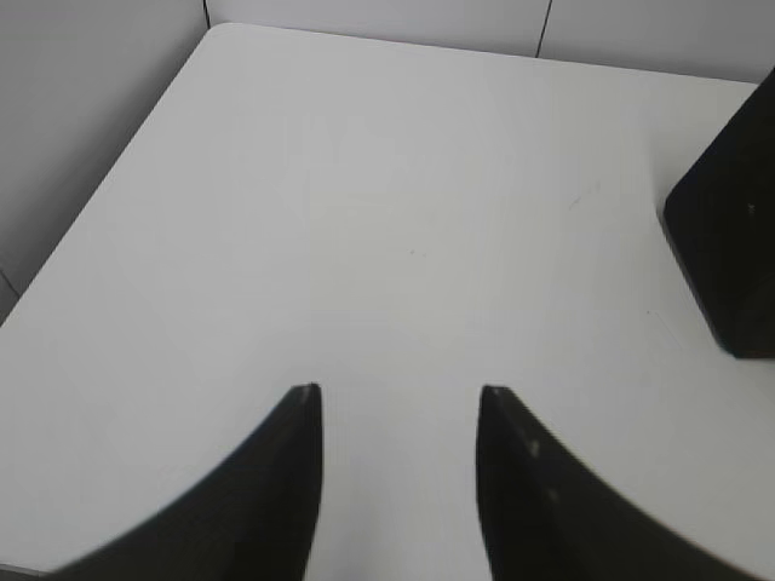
fingertips to the bag seen at (733, 231) ... 37.4cm
